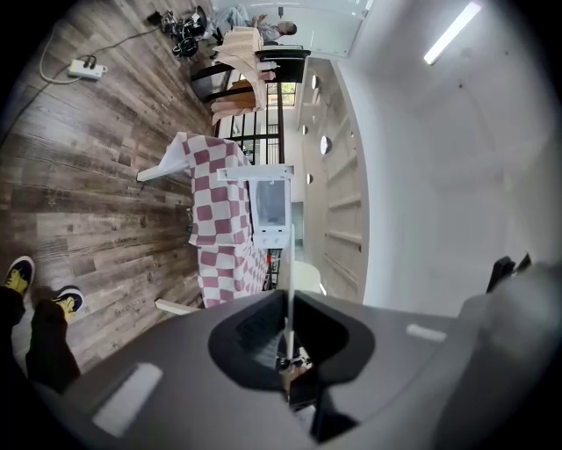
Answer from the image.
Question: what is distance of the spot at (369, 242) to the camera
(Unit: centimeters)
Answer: 169.6 cm

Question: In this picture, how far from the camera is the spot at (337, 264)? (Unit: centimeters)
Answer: 530.7 cm

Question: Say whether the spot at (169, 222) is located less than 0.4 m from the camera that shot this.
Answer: No

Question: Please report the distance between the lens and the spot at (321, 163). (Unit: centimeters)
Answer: 557.2 cm

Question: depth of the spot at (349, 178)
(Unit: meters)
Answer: 4.504 m

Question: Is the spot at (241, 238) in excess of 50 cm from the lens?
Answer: Yes

